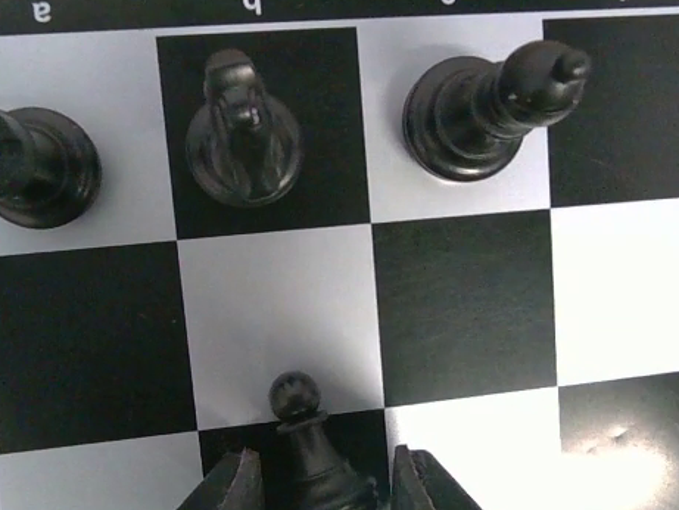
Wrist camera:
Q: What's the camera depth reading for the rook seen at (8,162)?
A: Roughly 6.3 cm.
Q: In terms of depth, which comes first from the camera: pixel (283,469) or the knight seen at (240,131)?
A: Going with the knight seen at (240,131).
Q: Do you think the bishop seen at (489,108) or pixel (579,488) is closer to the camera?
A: The bishop seen at (489,108) is closest.
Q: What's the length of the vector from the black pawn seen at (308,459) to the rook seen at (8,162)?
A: Looks like 6.1 cm.
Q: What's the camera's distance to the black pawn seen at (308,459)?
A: That's 9.2 cm.
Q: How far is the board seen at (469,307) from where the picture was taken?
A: That's 10.0 cm.
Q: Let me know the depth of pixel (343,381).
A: Pixel (343,381) sits about 9.7 cm away.
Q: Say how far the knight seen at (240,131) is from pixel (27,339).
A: About 5.3 cm apart.
